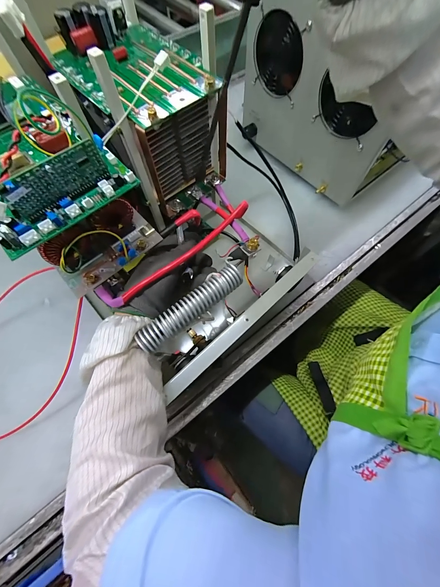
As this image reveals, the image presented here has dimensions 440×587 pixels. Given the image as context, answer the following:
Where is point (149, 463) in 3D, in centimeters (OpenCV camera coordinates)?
(-6.5, 15.6, 21.8)

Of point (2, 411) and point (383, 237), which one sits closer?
point (2, 411)

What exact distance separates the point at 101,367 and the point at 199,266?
0.176 metres

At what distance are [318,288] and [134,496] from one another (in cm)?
40.4

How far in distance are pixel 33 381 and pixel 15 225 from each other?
1.056 feet

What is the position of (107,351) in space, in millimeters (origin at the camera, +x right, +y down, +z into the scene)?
(-118, 61, 249)

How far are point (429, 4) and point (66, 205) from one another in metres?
0.302

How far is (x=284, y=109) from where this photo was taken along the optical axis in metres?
0.472

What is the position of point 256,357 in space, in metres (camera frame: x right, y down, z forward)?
(0.061, 0.108, 0.402)

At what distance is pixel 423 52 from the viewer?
19.4cm

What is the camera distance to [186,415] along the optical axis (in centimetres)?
36.6

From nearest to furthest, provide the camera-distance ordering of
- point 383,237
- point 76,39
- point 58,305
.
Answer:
point 76,39
point 58,305
point 383,237

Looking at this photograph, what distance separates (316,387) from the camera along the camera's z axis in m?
0.506

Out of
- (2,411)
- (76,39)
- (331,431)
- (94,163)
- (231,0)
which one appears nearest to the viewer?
(94,163)

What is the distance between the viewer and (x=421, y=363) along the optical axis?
0.211m

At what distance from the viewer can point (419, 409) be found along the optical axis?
0.601 ft

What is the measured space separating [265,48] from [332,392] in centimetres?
65.4

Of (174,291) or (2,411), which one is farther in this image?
(2,411)

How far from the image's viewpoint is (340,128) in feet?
1.320

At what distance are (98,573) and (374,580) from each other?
0.175m

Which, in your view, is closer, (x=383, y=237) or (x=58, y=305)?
(x=58, y=305)

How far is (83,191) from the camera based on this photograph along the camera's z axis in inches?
8.39

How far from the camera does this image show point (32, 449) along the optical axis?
0.350 meters
